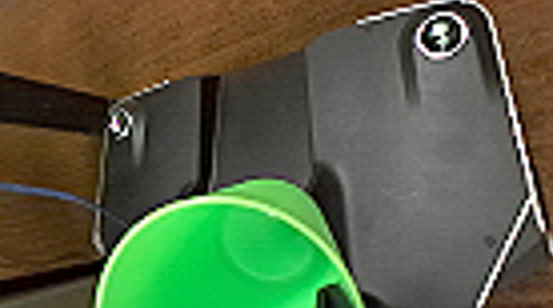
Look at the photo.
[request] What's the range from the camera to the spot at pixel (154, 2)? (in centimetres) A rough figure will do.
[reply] 91 cm
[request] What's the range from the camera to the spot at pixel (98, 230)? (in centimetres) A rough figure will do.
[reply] 67 cm
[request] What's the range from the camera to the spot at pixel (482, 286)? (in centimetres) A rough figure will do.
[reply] 35 cm
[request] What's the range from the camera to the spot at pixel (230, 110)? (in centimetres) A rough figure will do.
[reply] 61 cm
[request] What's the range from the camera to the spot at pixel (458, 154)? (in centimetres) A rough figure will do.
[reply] 38 cm
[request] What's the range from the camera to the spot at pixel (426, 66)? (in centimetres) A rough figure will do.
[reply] 41 cm
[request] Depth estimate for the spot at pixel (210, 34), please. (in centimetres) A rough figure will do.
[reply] 77 cm
